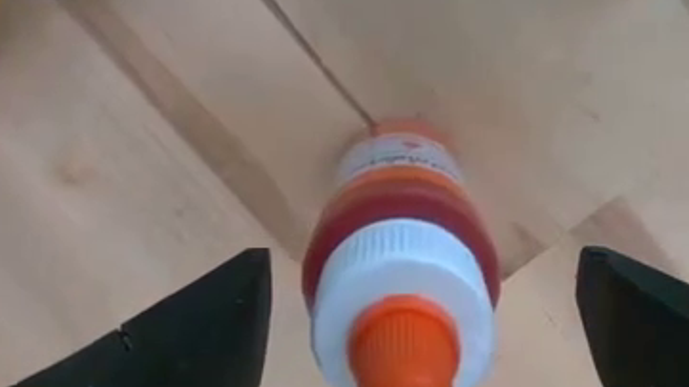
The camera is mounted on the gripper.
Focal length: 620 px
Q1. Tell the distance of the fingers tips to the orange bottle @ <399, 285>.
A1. About 1.5 centimeters

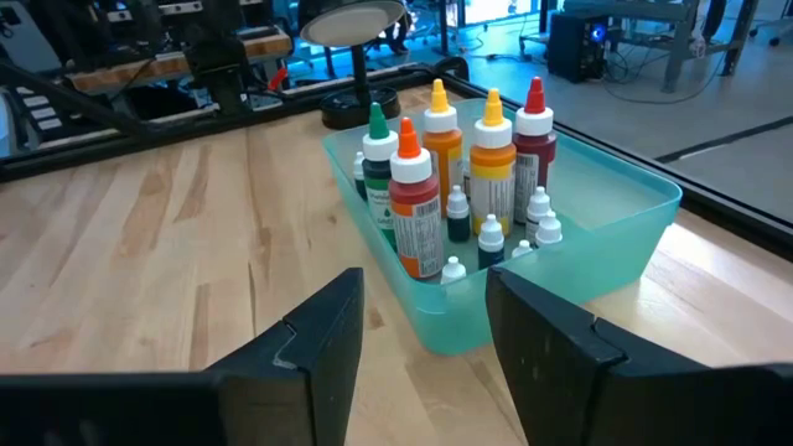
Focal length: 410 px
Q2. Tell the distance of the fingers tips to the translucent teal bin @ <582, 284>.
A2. About 18.3 centimeters

